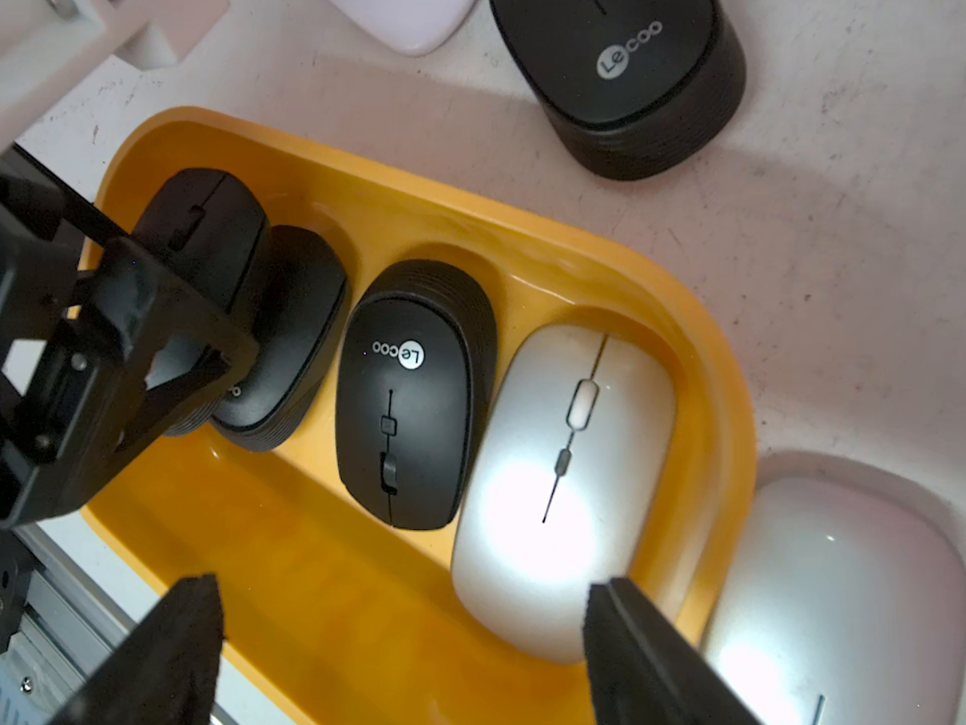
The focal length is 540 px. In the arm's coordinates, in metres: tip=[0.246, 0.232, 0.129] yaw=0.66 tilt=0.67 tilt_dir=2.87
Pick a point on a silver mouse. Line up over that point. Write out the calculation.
Silver mouse: at (569, 491)
Where the gripper would land: (540, 483)
Offset right in the image ≈ 0.009 m
Offset up in the image ≈ -0.001 m
Image right, in the arm's axes = (cos(yaw), sin(yaw)) = (cos(0.66), sin(0.66)) = (0.790, 0.613)
Image up, in the arm's axes = (-sin(yaw), cos(yaw)) = (-0.613, 0.790)
Move = offset right × image right + offset up × image up = 0.009 × (0.790, 0.613) + (-0.001) × (-0.613, 0.790) = (0.008, 0.005) m
Target = tip + move = (0.246, 0.232) + (0.008, 0.005) = (0.254, 0.237) m
Distance to move = √(0.008² + 0.005²) = 0.009 m
Already lined up (within 0.02 m)? 0.009 < 0.02, so yes
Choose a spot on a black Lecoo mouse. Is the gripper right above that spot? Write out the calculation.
Black Lecoo mouse: at (403, 398)
Where the gripper would land: (540, 483)
Offset right in the image ≈ -0.049 m
Offset up in the image ≈ 0.024 m
Image right, in the arm's axes = (cos(yaw), sin(yaw)) = (cos(0.66), sin(0.66)) = (0.790, 0.613)
Image up, in the arm's axes = (-sin(yaw), cos(yaw)) = (-0.613, 0.790)
Move = offset right × image right + offset up × image up = -0.049 × (0.790, 0.613) + 0.024 × (-0.613, 0.790) = (-0.053, -0.011) m
Target = tip + move = (0.246, 0.232) + (-0.053, -0.011) = (0.193, 0.221) m
Distance to move = √((-0.053)² + (-0.011)²) = 0.054 m
Lined up (within 0.02 m)? 0.054 ≥ 0.02, so no
